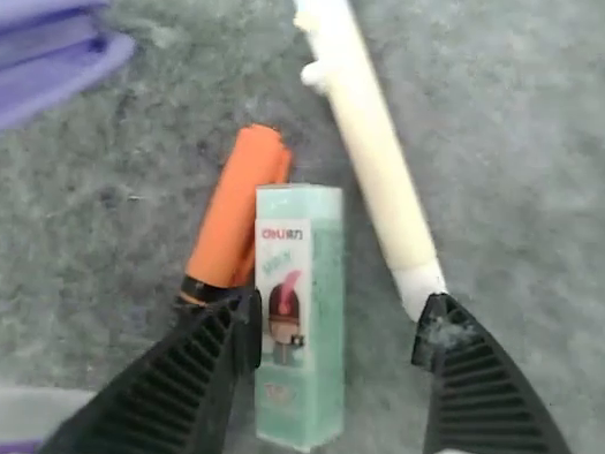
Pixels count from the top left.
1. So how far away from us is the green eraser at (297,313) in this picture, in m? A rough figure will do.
About 0.12 metres.
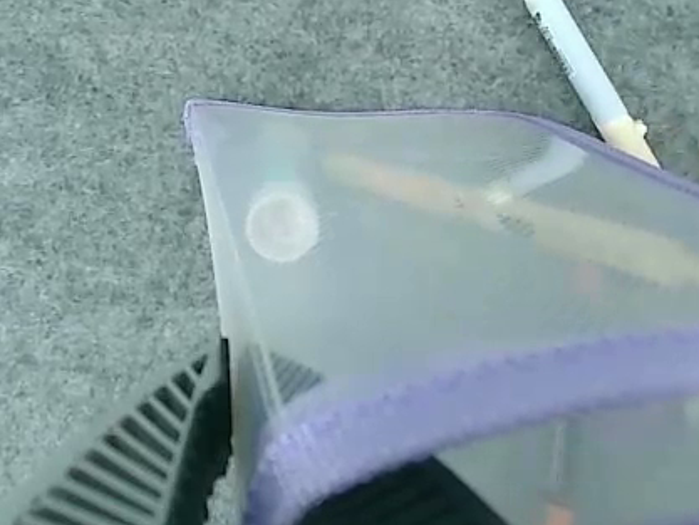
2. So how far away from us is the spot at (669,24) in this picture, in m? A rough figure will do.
About 0.31 metres.
